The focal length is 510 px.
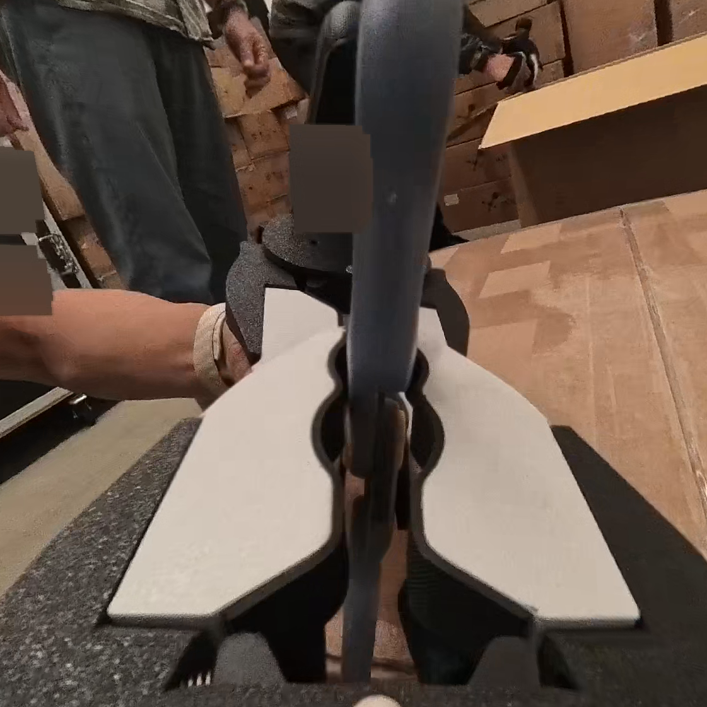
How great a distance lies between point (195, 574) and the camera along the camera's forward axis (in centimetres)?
6.7

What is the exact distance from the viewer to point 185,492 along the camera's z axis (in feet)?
0.26

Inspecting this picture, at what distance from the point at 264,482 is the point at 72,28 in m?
0.95

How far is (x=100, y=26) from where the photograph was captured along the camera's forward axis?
805 mm

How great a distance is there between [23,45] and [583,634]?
1018 mm

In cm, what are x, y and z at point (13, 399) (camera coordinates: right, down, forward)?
(-99.7, 14.5, 157.0)

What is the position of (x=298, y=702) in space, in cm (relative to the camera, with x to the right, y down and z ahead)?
(-0.5, 3.5, 4.9)

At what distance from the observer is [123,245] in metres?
0.92

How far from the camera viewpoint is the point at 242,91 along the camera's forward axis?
2718 millimetres

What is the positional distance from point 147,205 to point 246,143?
1.88 meters

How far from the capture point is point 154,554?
69mm

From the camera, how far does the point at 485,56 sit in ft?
4.70

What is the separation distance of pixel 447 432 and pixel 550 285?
434mm

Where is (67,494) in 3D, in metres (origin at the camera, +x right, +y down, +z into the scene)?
(-0.738, 0.376, 1.363)

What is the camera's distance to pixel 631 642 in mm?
57

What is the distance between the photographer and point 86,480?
1398 millimetres
